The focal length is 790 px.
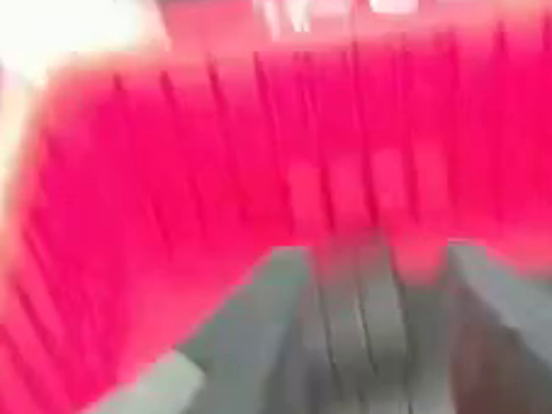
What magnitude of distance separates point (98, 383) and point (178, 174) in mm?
150

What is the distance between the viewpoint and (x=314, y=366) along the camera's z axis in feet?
1.596

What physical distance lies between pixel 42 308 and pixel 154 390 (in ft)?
1.263

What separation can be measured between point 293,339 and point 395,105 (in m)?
0.461

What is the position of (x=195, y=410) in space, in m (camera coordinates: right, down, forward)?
(-0.006, 0.016, 0.063)

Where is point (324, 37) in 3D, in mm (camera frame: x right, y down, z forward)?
(31, -108, 494)

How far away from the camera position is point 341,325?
1.627 ft

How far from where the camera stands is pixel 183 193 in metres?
0.570

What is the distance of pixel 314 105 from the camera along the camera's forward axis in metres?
0.526

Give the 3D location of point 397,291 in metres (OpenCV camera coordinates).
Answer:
(0.077, 0.052, 0.503)

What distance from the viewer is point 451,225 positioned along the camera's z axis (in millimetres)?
597

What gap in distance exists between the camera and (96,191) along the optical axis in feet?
1.770

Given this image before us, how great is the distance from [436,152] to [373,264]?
9.7 cm

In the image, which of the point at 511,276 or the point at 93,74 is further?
the point at 93,74

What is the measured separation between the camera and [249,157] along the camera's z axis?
551mm

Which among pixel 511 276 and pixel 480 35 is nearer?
pixel 511 276

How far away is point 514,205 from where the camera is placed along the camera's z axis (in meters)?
0.585

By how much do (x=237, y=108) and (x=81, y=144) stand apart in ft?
0.344

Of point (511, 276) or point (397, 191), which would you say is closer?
point (511, 276)

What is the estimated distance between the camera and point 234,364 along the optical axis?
7.1 cm

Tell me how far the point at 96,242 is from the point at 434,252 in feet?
0.831
